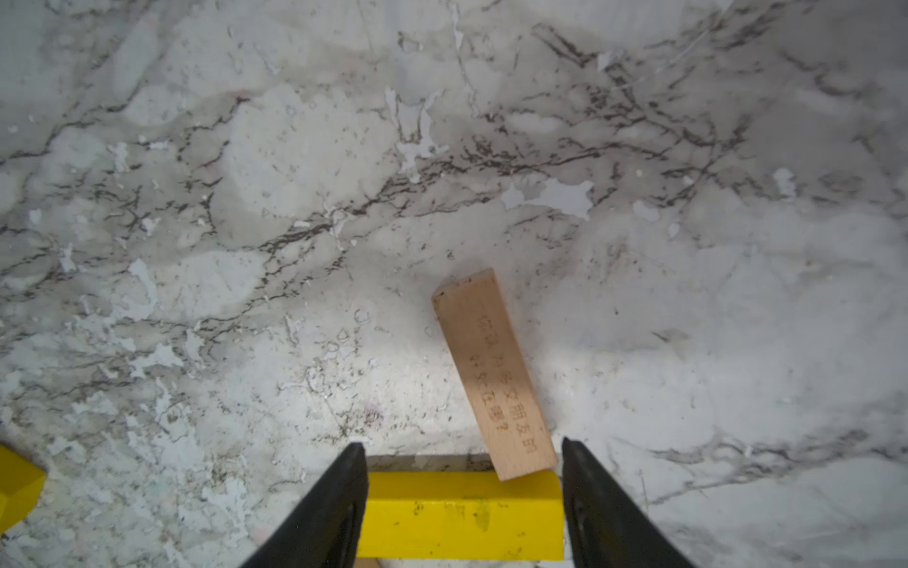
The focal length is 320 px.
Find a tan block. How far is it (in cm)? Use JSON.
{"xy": [497, 374], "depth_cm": 11.8}
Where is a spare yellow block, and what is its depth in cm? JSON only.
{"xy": [461, 517], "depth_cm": 13.2}
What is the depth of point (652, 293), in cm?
12.2
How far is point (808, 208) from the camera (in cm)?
11.2
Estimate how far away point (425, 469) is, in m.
0.146
